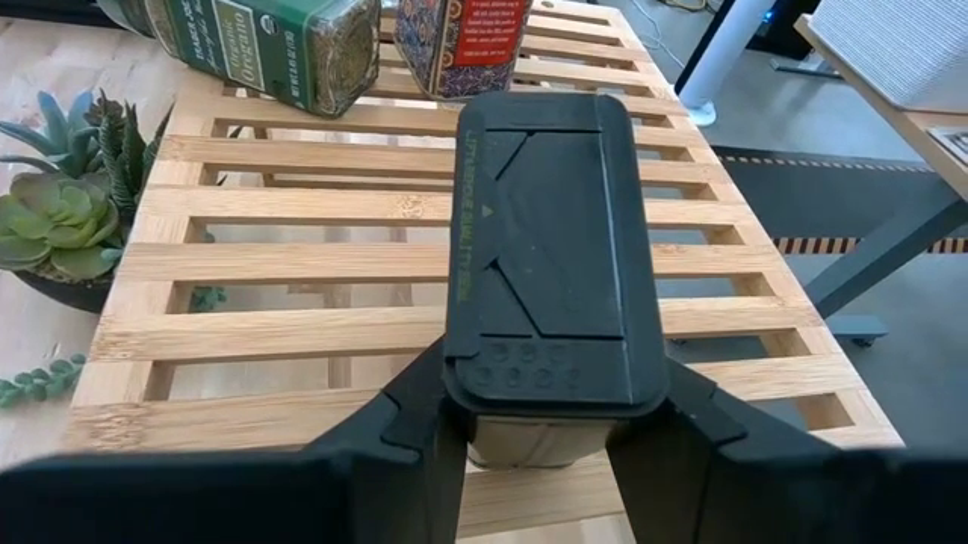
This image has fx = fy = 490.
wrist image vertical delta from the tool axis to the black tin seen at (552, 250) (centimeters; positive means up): 3.3
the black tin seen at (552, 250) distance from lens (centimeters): 7.2
